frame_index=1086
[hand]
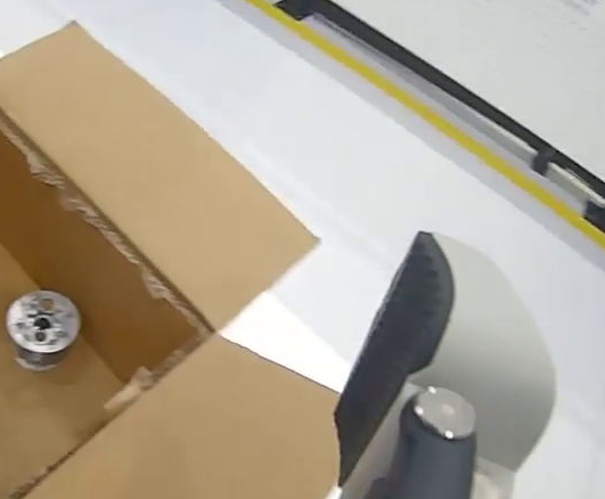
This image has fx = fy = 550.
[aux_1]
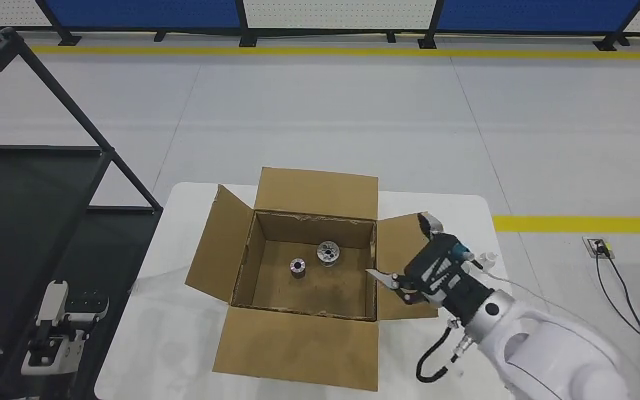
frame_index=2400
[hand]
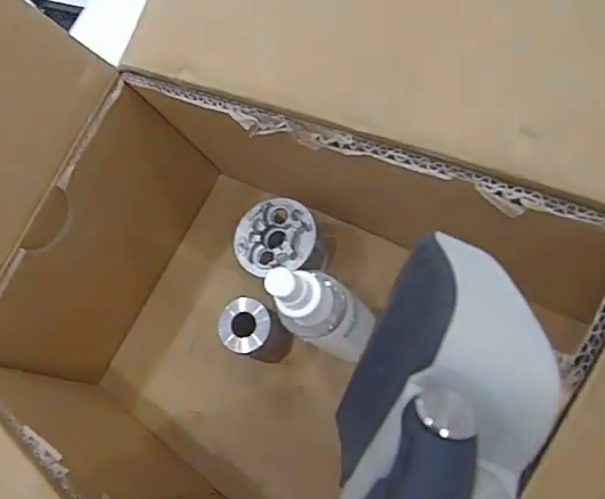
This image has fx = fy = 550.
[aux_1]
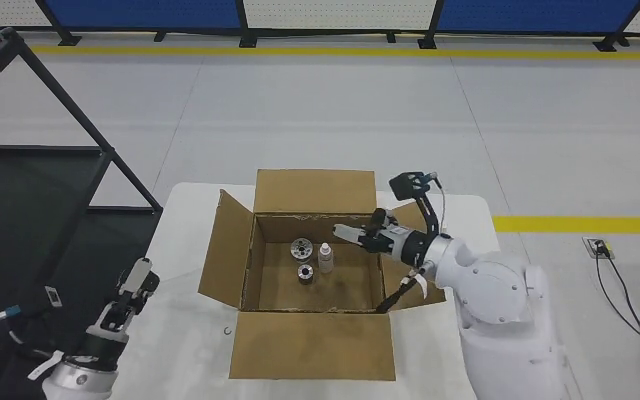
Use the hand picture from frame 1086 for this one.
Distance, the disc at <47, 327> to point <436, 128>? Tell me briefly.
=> roughly 2.13 m
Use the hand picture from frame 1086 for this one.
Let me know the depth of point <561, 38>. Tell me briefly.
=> About 2.24 m.
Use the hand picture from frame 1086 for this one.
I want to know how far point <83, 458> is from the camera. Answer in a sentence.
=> It's roughly 0.28 m from the lens.
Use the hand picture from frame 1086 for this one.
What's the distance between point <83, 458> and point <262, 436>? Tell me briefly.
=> Somewhere around 0.10 m.
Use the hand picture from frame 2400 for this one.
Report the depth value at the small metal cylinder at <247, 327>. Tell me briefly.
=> Depth: 0.40 m.
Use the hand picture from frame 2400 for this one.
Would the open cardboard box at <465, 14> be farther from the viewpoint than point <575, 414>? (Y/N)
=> Y
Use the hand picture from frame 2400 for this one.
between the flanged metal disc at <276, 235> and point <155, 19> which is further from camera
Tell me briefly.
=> Farther: the flanged metal disc at <276, 235>
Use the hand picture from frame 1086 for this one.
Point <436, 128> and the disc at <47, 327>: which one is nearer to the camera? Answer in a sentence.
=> It's the disc at <47, 327>.
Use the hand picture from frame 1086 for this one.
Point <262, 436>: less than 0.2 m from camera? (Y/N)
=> N
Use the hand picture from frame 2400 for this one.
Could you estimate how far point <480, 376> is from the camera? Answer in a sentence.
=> It's 0.08 m away.
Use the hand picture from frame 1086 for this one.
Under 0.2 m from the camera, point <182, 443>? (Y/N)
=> N
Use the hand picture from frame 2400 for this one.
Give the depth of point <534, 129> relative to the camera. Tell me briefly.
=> 0.24 m, roughly.
